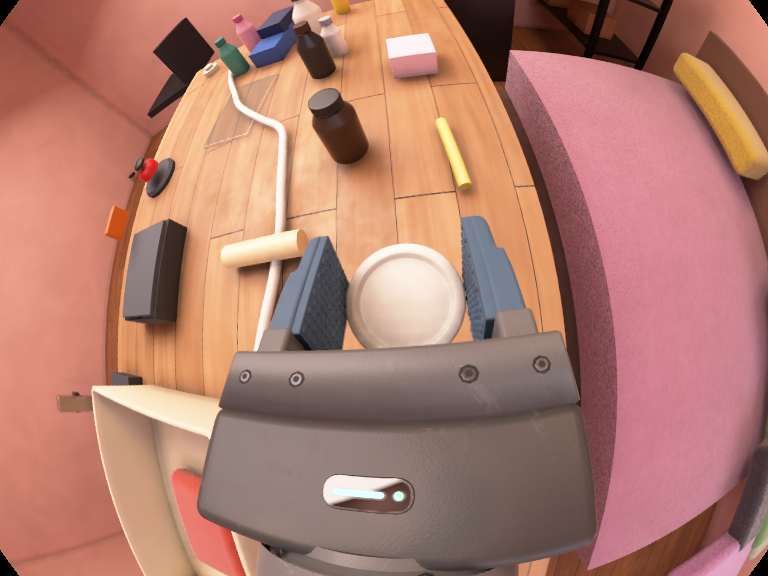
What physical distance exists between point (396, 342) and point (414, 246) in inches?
1.79

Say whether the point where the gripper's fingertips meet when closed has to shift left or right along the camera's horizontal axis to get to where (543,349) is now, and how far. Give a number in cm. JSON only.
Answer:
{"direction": "right", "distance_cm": 3.1}

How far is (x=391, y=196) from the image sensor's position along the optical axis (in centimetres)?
35.3

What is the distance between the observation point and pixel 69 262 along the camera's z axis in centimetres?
118.8

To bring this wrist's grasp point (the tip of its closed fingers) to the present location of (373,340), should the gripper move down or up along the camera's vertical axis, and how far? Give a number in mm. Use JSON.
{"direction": "down", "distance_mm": 38}

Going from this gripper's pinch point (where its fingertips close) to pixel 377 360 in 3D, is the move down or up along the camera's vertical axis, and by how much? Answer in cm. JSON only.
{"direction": "down", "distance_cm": 3.2}

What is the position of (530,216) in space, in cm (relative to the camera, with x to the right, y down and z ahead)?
(18.3, -8.9, 31.0)

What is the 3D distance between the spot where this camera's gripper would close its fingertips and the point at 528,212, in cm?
26.3

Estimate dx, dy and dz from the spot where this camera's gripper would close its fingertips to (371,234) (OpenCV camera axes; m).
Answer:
(-0.023, -0.053, 0.218)

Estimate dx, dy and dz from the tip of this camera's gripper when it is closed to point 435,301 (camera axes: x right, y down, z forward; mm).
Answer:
(16, 21, -5)

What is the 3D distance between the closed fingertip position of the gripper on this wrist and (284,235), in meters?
0.251

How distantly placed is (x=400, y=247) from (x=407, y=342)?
1.75 inches

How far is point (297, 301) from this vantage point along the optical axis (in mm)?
97

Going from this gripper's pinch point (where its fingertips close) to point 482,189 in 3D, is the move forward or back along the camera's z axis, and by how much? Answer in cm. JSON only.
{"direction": "forward", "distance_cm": 19.9}

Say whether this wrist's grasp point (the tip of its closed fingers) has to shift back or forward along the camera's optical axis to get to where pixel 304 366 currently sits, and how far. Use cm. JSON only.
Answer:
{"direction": "back", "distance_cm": 6.0}

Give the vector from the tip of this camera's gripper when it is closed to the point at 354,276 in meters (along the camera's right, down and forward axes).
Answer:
(-0.022, 0.009, 0.004)

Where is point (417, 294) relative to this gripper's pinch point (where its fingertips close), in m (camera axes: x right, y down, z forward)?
(0.008, 0.017, -0.003)

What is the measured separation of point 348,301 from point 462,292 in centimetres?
5.3

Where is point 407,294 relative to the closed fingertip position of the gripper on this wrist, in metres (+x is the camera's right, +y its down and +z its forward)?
(0.003, 0.017, -0.002)

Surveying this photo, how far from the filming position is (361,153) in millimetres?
365
